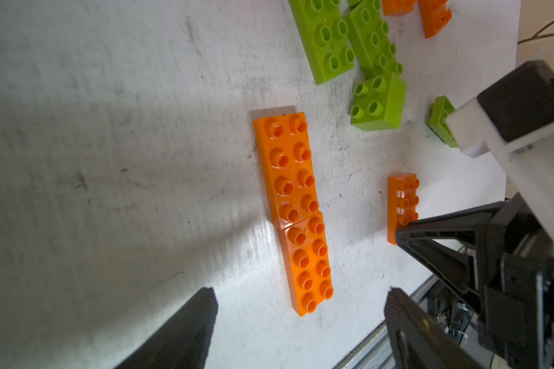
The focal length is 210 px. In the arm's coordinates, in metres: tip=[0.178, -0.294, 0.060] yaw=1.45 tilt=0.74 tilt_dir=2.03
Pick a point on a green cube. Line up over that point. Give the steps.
Green cube: at (442, 108)
Going straight down, the gripper lands at: (256, 261)
Gap right in the picture ~ 0.201 m
Gap up in the picture ~ 0.108 m
Picture right, in the arm's axes = (cos(yaw), sin(yaw)) = (cos(1.45), sin(1.45)) = (0.121, 0.993)
Picture up, in the arm's axes = (-sin(yaw), cos(yaw)) = (-0.993, 0.121)
Move = gap right * picture right + gap up * picture up = 0.201 * (0.121, 0.993) + 0.108 * (-0.993, 0.121) = (-0.083, 0.213) m
Target = tip + move = (0.178, -0.294) + (-0.083, 0.213) = (0.095, -0.081) m
Distance to move = sqrt((-0.083)**2 + 0.213**2) = 0.229 m
Lined up before moving (within 0.02 m)? 0.229 >= 0.02, so no
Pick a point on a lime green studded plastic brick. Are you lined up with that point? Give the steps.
Lime green studded plastic brick: at (322, 25)
Going straight down, the gripper lands at: (256, 261)
Gap right in the picture ~ 0.036 m
Gap up in the picture ~ 0.132 m
Picture right, in the arm's axes = (cos(yaw), sin(yaw)) = (cos(1.45), sin(1.45)) = (0.121, 0.993)
Picture up, in the arm's axes = (-sin(yaw), cos(yaw)) = (-0.993, 0.121)
Move = gap right * picture right + gap up * picture up = 0.036 * (0.121, 0.993) + 0.132 * (-0.993, 0.121) = (-0.127, 0.052) m
Target = tip + move = (0.178, -0.294) + (-0.127, 0.052) = (0.051, -0.242) m
Distance to move = sqrt((-0.127)**2 + 0.052**2) = 0.137 m
Lined up (within 0.02 m)? 0.137 >= 0.02, so no
